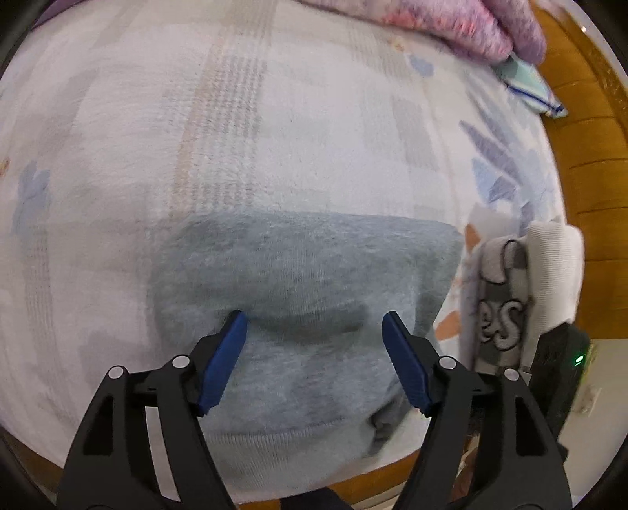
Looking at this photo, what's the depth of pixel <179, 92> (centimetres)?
Around 18.7 centimetres.
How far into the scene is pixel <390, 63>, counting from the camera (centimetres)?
27.7 centimetres.
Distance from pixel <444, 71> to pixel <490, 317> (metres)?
Estimated: 0.473 metres.
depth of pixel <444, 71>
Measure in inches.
It's about 12.8 inches away.
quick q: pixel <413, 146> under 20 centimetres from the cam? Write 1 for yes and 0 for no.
0
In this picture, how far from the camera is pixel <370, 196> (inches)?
It's 10.2 inches away.
